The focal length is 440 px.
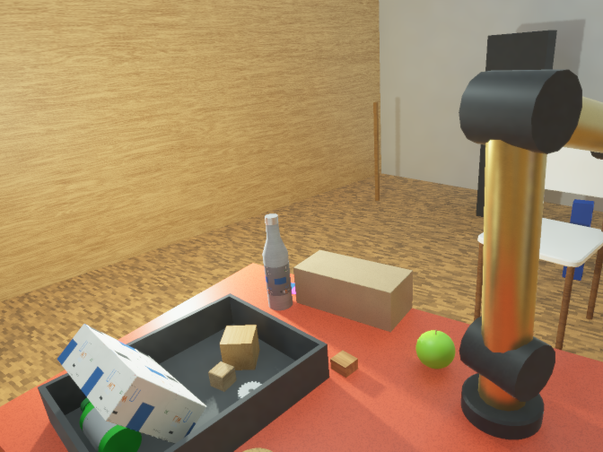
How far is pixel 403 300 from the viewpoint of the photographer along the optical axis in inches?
38.40

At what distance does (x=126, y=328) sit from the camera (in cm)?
240.9

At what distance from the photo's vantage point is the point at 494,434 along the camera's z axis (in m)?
0.668

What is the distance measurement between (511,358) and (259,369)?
1.500 feet

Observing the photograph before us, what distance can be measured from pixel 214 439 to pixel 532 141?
1.925ft

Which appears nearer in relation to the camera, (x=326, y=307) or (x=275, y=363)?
(x=275, y=363)

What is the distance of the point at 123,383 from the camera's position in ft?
2.056

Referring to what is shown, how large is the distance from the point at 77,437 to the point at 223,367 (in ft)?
0.845

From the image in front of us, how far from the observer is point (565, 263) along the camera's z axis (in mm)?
1775

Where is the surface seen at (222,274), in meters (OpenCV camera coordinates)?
(-0.517, 0.326, 2.927)

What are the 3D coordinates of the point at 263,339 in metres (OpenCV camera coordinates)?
(-0.081, 0.243, 0.945)

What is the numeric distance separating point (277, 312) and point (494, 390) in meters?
0.523

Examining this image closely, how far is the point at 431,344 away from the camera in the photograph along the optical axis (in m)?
0.802

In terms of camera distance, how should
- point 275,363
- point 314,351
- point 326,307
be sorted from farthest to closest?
point 326,307, point 275,363, point 314,351

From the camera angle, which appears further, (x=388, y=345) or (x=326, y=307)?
(x=326, y=307)

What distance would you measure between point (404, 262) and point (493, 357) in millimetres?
2273

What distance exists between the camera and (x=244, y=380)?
0.836 metres

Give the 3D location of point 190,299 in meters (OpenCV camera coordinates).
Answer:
(-0.286, 0.192, 1.147)

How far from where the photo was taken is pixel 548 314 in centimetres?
221.7

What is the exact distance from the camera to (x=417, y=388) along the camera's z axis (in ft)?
2.568

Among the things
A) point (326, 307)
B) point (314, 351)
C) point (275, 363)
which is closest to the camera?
point (314, 351)

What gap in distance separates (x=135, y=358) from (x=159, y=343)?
0.477ft
